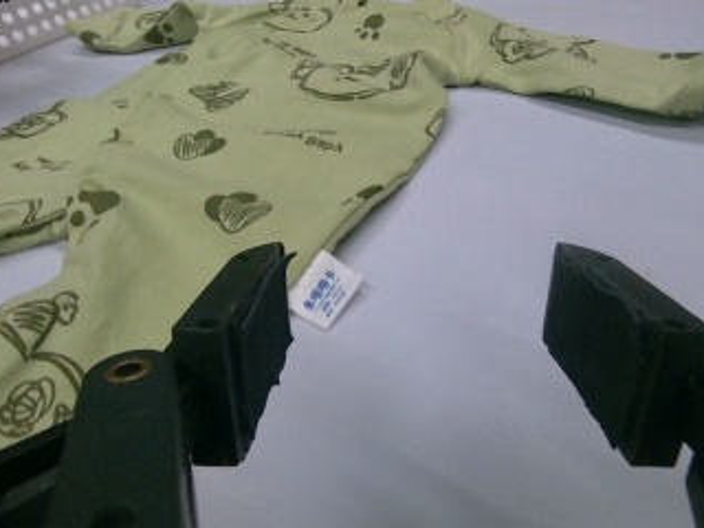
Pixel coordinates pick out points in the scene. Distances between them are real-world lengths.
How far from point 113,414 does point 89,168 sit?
220mm

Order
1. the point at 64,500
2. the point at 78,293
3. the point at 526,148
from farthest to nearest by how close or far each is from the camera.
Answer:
the point at 526,148 → the point at 78,293 → the point at 64,500

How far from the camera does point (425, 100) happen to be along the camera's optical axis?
0.27m

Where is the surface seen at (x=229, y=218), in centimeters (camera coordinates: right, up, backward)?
(-5.2, 1.9, -20.9)

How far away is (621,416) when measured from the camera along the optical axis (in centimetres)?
7.3

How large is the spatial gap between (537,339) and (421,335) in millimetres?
39

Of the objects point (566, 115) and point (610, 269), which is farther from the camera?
point (566, 115)

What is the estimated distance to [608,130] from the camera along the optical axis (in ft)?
0.78

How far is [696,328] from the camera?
0.07 meters

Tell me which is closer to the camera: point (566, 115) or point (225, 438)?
point (225, 438)

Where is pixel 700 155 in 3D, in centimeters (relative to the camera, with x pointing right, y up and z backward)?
(16.5, 5.1, -21.5)

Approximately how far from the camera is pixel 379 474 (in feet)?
0.44

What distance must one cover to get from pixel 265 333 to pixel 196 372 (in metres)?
0.02

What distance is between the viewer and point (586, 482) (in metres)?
0.12

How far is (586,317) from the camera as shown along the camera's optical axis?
3.29 inches

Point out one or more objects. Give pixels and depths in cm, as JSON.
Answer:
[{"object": "small white care label", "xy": [326, 289], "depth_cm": 18.0}]

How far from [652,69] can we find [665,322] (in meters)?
0.27

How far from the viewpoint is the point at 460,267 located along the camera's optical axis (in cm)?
18.5
